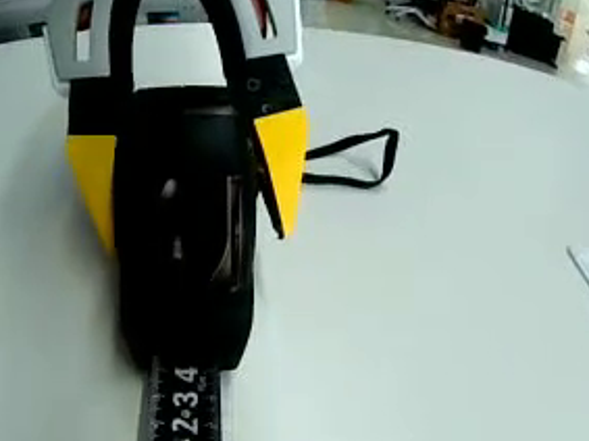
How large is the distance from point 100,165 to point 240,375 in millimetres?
93

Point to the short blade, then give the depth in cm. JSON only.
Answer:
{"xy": [182, 419], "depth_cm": 12.2}

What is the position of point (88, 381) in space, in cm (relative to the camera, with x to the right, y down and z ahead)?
(-7.4, 6.0, 14.1)

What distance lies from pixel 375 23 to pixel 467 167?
401.9 centimetres

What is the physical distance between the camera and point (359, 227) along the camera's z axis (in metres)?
0.236

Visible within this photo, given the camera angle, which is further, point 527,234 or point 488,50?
point 488,50

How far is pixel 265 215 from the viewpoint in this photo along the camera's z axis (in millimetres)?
229

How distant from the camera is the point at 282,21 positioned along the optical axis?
154 mm

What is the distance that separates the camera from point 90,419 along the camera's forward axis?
0.130 meters

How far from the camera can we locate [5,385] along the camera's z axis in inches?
5.15

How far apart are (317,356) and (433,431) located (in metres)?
0.056

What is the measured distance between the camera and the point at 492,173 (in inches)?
12.38

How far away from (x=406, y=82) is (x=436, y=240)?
10.21 inches

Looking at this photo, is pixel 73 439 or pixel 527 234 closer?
pixel 73 439

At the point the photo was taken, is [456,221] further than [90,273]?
Yes

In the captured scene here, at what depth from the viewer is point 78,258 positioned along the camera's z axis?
189 mm

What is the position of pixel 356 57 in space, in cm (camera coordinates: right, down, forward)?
(7.9, -18.9, 48.7)

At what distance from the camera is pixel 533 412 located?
15.9 cm
